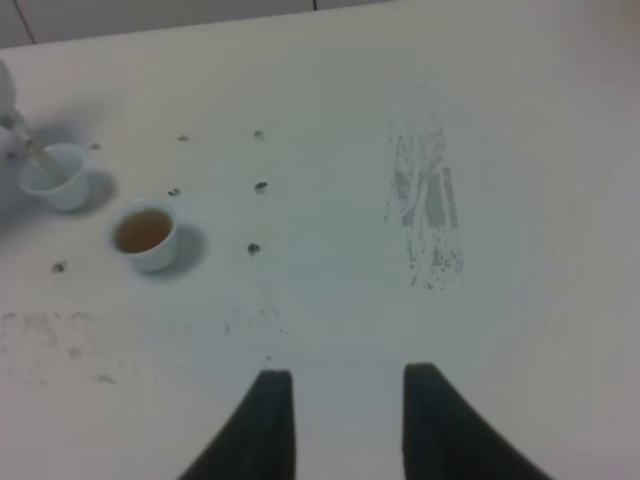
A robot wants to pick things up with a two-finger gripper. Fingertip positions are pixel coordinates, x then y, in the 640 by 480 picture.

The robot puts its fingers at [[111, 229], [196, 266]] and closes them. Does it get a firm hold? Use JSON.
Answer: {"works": true}

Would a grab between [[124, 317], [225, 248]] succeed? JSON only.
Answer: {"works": false, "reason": "slips"}

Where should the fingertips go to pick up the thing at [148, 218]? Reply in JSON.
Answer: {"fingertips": [[99, 278], [202, 218]]}

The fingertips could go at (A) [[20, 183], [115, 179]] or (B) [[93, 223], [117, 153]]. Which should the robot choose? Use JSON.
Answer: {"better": "A", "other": "slips"}

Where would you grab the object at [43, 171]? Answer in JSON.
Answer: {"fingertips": [[20, 210], [107, 165]]}

